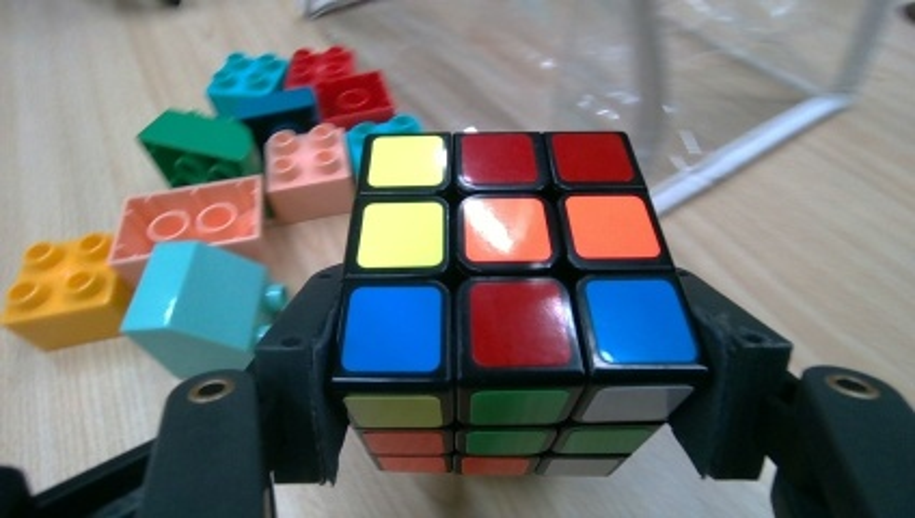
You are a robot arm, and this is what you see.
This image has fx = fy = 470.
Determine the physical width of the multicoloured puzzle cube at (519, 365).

approximately 5.4 centimeters

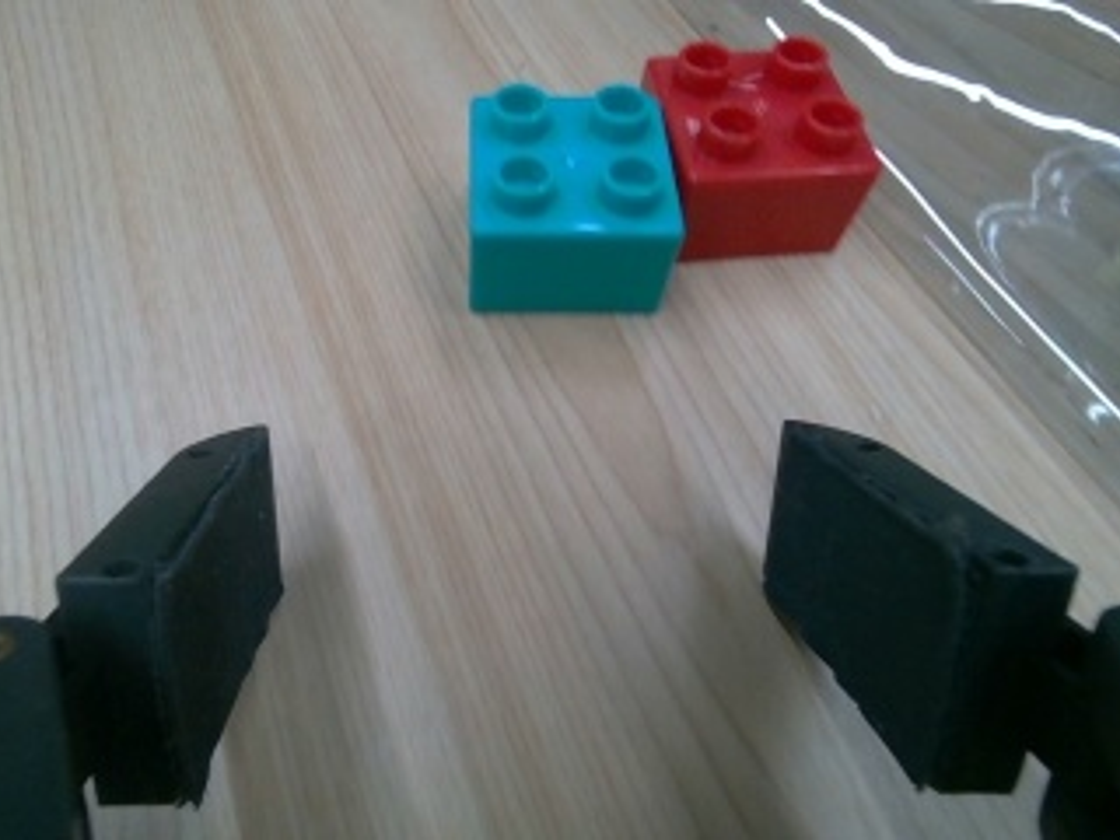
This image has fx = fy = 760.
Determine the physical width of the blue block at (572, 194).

approximately 3.1 centimeters

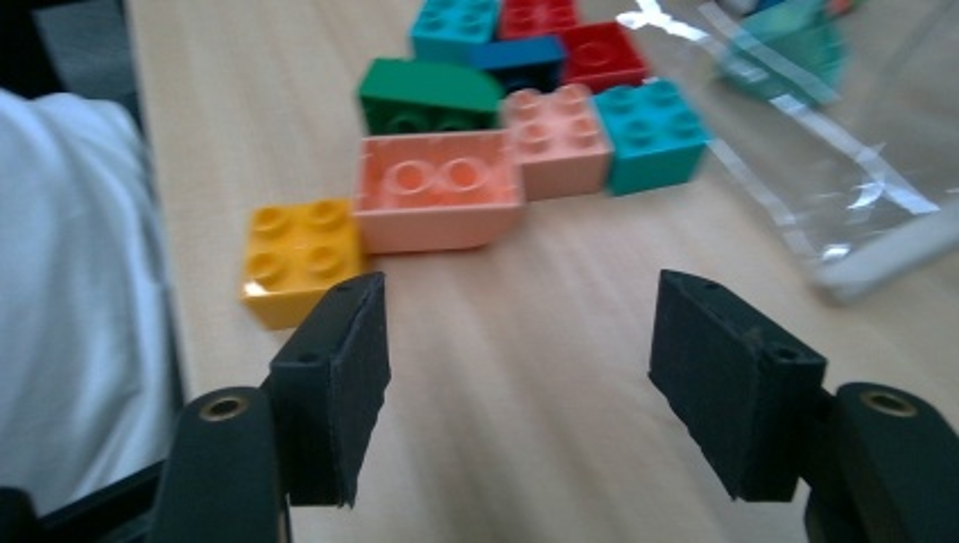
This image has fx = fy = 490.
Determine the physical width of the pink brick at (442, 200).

approximately 4.8 centimeters

